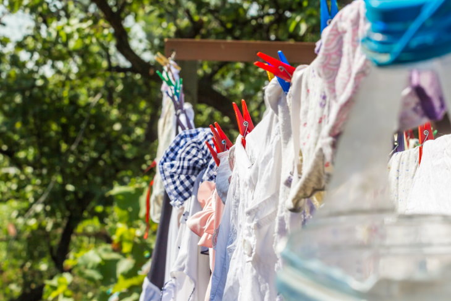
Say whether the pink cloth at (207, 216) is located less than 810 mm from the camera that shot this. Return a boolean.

False

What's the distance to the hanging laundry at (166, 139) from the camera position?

95.0 in.

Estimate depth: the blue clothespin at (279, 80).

54.7 in.

